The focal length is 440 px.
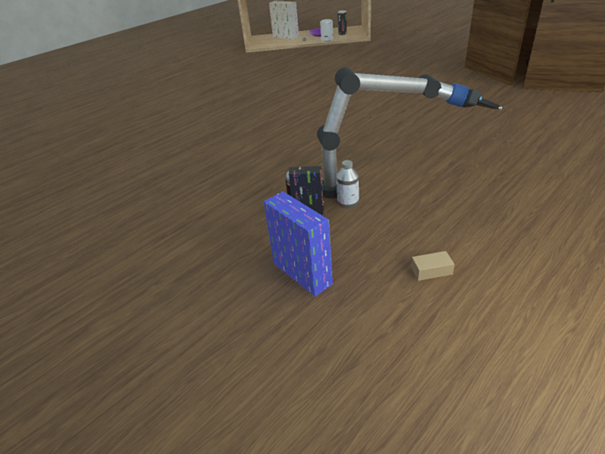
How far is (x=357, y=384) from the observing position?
0.890 metres

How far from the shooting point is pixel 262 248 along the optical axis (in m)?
1.243

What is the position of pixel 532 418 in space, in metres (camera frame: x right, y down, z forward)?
(0.420, 0.349, 0.807)

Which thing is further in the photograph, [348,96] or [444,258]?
[348,96]

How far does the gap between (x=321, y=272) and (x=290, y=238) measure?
0.113 metres

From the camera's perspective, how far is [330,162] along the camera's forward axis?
1.339m

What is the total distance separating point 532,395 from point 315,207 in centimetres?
69.3

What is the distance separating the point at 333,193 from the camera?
139.1 centimetres

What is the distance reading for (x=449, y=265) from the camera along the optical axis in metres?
1.080

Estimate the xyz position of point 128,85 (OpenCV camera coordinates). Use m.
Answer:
(-0.954, -0.776, 2.412)

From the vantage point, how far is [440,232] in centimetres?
123.3

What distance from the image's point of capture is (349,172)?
4.246 feet

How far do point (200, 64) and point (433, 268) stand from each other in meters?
2.055

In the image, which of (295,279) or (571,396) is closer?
(571,396)

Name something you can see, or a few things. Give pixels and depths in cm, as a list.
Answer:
- bottle (347, 186): 130.7 cm
- box (308, 187): 122.0 cm

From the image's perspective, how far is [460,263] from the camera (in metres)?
1.131

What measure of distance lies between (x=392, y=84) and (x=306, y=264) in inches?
23.88

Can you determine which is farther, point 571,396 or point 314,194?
point 314,194
